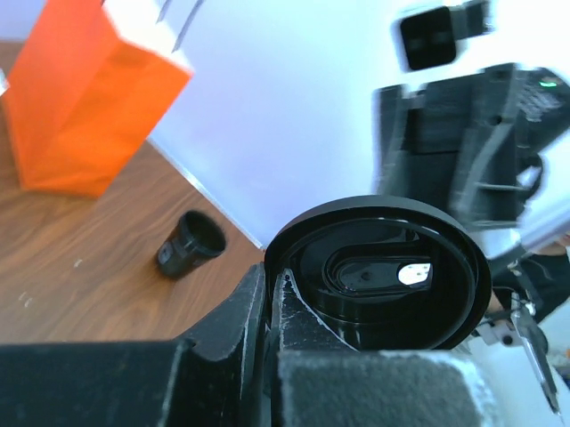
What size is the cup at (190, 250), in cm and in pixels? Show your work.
Real size ≈ 11.5 cm
Edge pixels: (172, 278), (211, 220)
Size in the image = √((211 - 172)² + (278 - 220)²) = 70 px
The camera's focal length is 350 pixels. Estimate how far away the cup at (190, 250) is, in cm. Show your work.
Depth = focal length · real size / size in the image = 350 · 11.5 / 70 = 57.5 cm
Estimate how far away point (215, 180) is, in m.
0.871
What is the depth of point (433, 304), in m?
0.144
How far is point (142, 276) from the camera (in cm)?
54.9
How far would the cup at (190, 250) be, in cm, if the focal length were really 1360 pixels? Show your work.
Depth = focal length · real size / size in the image = 1360 · 11.5 / 70 = 223.4 cm
